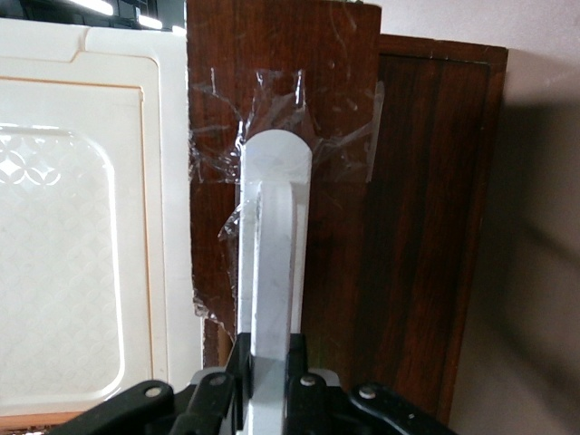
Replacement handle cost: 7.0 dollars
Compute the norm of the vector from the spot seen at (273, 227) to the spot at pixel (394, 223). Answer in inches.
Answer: That's roughly 6.2 inches.
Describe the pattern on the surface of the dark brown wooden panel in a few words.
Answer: Dark streaky wood grain
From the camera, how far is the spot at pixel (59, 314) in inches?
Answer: About 10.3 inches.
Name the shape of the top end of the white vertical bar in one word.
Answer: Rounded
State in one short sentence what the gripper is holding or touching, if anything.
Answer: The gripper is at the white vertical handle.
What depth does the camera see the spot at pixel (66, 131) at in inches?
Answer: 9.3 inches.
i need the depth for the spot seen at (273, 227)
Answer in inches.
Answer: Estimated at 5.0 inches.
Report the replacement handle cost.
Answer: 7.0 dollars
